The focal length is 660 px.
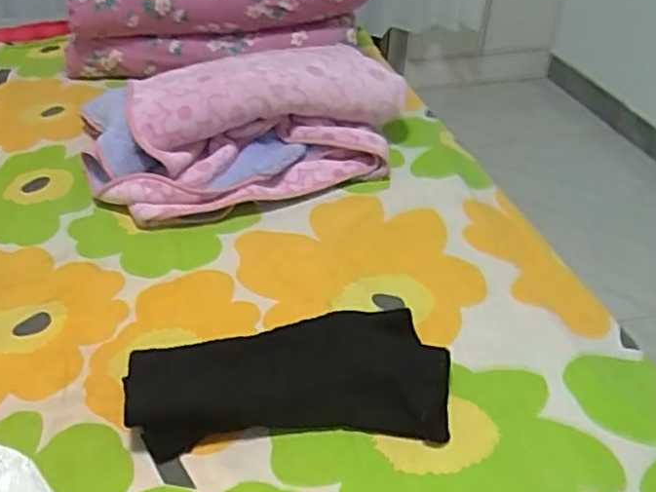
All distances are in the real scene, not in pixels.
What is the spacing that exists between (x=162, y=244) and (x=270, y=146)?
260 millimetres

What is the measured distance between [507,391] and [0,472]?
23.03 inches

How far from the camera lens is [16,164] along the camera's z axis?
1140mm

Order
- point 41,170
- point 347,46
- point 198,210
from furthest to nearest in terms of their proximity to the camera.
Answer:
point 347,46
point 41,170
point 198,210

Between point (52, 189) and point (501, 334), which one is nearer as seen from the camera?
point (501, 334)

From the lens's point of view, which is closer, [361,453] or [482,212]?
[361,453]

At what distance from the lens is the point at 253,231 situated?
39.06 inches

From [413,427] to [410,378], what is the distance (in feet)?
0.18

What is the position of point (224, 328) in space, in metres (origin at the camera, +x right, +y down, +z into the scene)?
(-0.135, 0.107, 0.843)

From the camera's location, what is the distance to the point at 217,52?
1351mm

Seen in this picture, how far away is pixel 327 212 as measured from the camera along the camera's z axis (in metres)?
1.06

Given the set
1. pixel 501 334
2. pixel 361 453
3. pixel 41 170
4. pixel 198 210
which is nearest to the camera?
pixel 361 453

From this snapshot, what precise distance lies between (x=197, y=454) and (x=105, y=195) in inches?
19.85

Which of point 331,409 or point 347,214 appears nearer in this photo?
point 331,409

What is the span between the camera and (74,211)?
3.314ft

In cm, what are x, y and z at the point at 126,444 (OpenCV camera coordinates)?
(-21.9, 21.5, 69.8)

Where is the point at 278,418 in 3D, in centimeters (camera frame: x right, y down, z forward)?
(-5.6, 18.5, 71.7)

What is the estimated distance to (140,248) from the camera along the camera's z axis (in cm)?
95.8

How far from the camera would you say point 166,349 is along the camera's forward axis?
77.9 cm

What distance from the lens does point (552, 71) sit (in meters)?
2.42

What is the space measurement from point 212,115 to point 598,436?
0.69 m

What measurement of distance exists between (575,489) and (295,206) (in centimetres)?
56.1

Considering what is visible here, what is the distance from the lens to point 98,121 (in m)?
1.17
